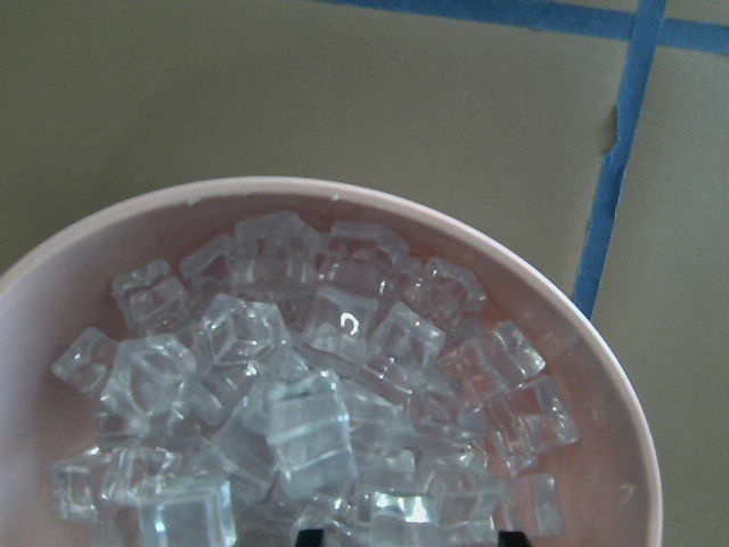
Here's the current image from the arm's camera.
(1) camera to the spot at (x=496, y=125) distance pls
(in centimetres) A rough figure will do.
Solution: 21 cm
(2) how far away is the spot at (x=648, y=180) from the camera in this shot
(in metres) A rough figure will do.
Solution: 0.21 m
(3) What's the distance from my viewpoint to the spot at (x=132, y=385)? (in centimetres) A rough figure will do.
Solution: 17 cm
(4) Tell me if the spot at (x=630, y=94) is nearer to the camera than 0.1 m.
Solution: Nope
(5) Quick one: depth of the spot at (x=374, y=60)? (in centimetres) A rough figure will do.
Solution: 20 cm
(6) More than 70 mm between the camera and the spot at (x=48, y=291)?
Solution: Yep
